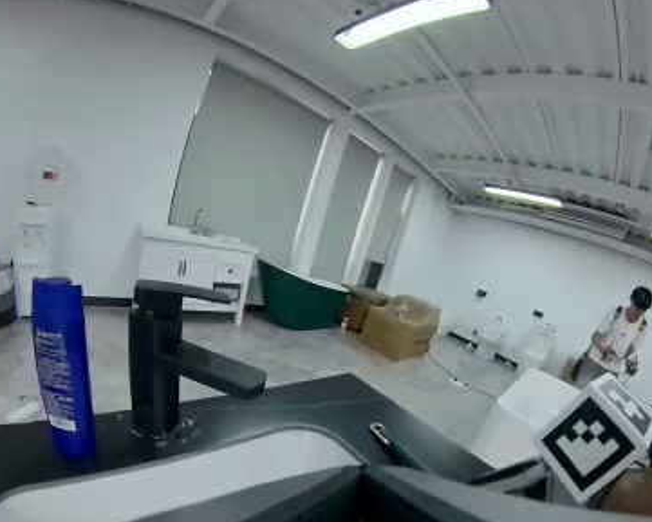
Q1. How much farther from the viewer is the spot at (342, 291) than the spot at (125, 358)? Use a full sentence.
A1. Relative to the spot at (125, 358), the spot at (342, 291) is further back by 167 centimeters.

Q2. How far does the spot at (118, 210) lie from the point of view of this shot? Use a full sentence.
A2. The distance between the lens and the spot at (118, 210) is 219 centimeters.

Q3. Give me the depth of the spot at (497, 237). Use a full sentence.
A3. The spot at (497, 237) appears at a camera distance of 458 centimeters.

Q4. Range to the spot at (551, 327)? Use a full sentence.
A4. The distance between the lens and the spot at (551, 327) is 332 centimeters.

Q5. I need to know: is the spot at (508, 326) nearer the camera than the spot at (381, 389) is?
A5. no

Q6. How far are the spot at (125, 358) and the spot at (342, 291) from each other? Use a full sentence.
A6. Going straight from the spot at (125, 358) to the spot at (342, 291) covers 227 centimeters.

